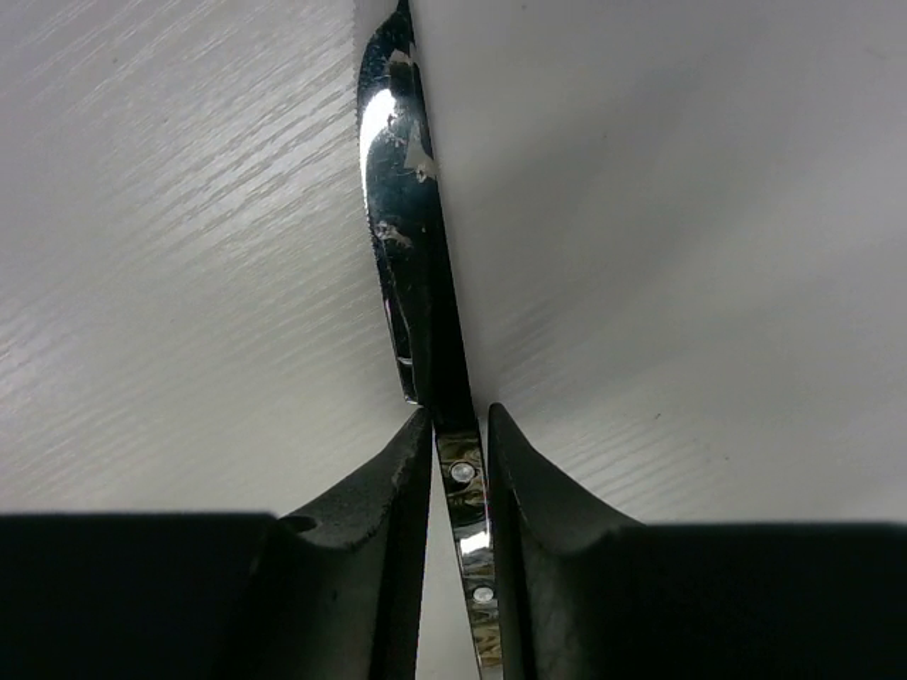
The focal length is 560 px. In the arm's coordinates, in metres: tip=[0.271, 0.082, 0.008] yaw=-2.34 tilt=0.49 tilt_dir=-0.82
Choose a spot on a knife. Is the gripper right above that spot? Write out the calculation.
Knife: at (398, 169)
Where the gripper would land: (455, 412)
Offset right in the picture: about -0.012 m
Offset up in the picture: about 0.062 m
Picture right, in the arm's axes = (cos(yaw), sin(yaw)) = (cos(-2.34), sin(-2.34)) = (-0.696, -0.718)
Picture up, in the arm's axes = (-sin(yaw), cos(yaw)) = (0.718, -0.696)
Move = offset right * picture right + offset up * picture up = -0.012 * (-0.696, -0.718) + 0.062 * (0.718, -0.696) = (0.053, -0.035) m
Target = tip + move = (0.271, 0.082) + (0.053, -0.035) = (0.324, 0.047) m
Distance to move = sqrt(0.053^2 + (-0.035)^2) = 0.064 m
Lined up (within 0.02 m)? 0.064 >= 0.02, so no
